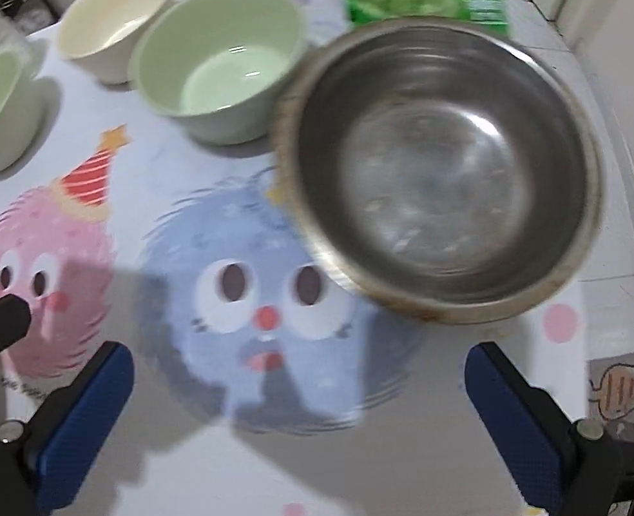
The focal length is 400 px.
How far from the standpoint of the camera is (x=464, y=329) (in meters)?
0.211

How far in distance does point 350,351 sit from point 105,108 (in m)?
0.267

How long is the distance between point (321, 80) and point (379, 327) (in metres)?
0.141

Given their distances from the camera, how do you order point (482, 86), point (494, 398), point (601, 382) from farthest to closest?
1. point (601, 382)
2. point (482, 86)
3. point (494, 398)

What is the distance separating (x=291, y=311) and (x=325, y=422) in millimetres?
66

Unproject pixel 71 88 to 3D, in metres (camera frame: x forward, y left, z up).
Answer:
(0.290, 0.226, 0.155)

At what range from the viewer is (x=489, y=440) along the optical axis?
0.194 m

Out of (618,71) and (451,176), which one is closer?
(451,176)

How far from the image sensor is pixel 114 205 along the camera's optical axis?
25.2 centimetres

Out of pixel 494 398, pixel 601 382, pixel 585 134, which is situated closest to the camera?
pixel 494 398

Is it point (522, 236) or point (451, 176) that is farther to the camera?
point (451, 176)

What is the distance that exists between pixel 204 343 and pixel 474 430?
0.164 m

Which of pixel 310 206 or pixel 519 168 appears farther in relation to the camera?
pixel 519 168

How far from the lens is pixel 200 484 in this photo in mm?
203

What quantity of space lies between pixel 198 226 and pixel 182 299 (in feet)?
0.154

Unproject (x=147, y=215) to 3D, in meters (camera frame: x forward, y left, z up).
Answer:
(0.247, 0.114, 0.028)

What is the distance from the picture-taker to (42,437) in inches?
2.42

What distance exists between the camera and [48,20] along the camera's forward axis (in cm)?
71.5

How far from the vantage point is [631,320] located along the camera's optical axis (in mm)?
814

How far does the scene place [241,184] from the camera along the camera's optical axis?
24.5cm

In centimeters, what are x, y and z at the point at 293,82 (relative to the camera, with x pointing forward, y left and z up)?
(20.1, 1.2, 9.6)

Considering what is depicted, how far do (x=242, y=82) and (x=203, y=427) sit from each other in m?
0.234

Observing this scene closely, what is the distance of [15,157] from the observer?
10.45 inches
